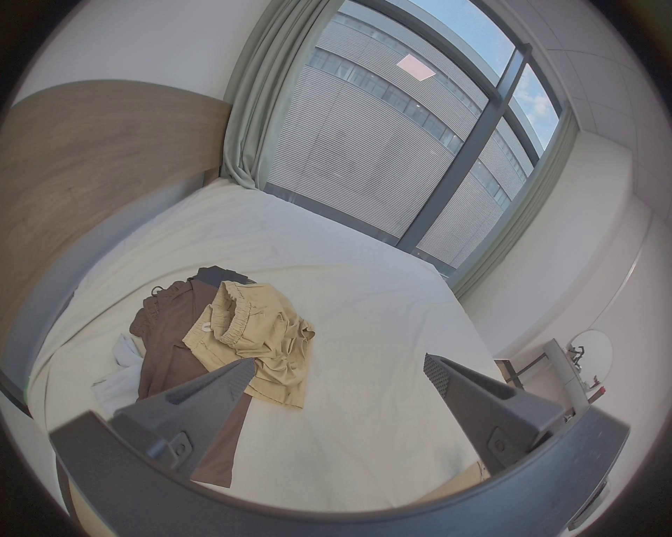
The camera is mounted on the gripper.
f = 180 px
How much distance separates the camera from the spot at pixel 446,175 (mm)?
1262

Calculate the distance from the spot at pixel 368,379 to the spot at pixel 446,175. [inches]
62.5

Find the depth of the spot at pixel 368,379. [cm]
47.0

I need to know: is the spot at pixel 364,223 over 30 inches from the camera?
yep

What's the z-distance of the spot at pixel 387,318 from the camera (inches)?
28.2

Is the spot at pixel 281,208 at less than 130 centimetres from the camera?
yep

